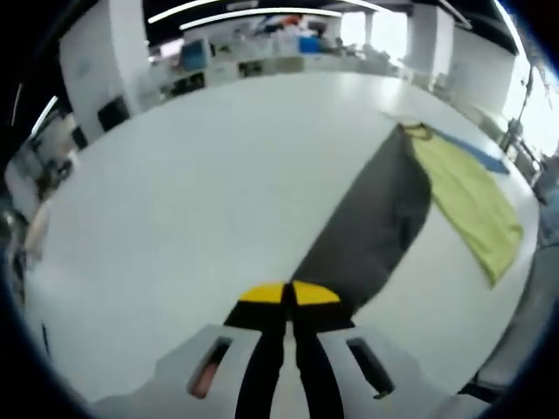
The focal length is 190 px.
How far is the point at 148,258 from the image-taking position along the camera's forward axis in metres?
0.199

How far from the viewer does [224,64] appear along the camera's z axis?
153.7 centimetres

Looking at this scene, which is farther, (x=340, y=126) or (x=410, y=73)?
(x=410, y=73)

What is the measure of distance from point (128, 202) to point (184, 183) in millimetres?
140

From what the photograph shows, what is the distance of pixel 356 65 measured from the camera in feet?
6.077

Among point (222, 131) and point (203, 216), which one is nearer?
point (203, 216)

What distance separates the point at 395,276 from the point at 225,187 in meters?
0.263

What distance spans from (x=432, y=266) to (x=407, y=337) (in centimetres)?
9.8

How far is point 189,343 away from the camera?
0.050 metres

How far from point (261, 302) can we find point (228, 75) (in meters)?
2.263

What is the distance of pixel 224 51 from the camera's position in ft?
12.116

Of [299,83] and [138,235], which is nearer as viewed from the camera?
[138,235]

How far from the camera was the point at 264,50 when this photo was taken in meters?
1.587

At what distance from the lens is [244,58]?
159.5 centimetres

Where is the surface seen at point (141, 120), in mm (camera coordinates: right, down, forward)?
(-653, -375, 581)

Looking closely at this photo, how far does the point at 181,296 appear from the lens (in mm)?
171

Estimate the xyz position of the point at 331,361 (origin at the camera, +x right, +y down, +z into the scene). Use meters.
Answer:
(0.016, 0.055, 0.047)
